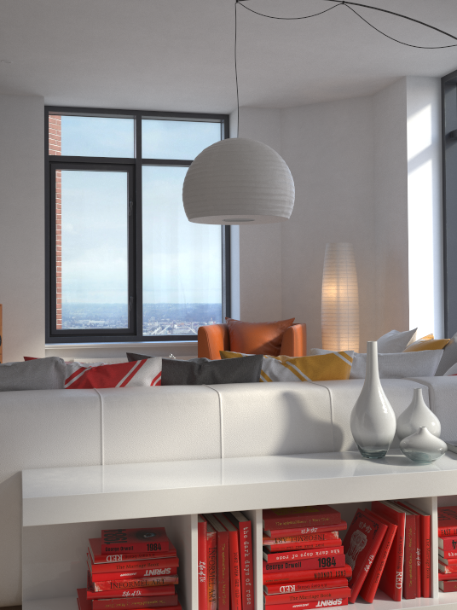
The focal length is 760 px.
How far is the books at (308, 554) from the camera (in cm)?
246.3
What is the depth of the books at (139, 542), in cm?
238.7
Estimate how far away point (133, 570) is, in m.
2.392
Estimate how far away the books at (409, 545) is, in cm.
253.8
